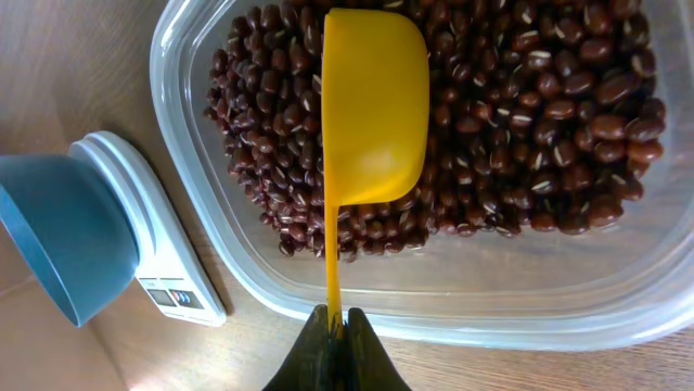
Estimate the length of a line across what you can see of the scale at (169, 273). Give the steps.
Real span ≈ 21.9 cm
Opposite edges: (94, 132), (198, 323)
Span in pixels = sqrt((198 - 94)^2 + (323 - 132)^2) = 217 px
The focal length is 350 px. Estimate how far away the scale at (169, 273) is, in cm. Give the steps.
Distance from the camera = focal length * real span / span in pixels = 350 * 21.9 / 217 = 35.3 cm
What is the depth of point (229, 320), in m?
0.366
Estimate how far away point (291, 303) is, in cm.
13.4
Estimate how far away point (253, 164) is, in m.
0.146
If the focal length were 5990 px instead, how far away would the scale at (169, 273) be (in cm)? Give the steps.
Distance from the camera = focal length * real span / span in pixels = 5990 * 21.9 / 217 = 604.5 cm
